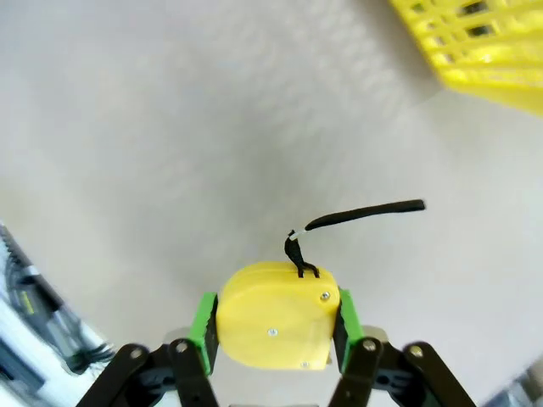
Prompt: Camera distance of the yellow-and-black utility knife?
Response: I don't see a yellow-and-black utility knife.

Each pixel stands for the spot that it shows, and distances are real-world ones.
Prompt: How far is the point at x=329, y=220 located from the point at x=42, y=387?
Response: 0.705m

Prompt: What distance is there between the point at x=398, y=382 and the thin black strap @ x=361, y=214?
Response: 0.143m

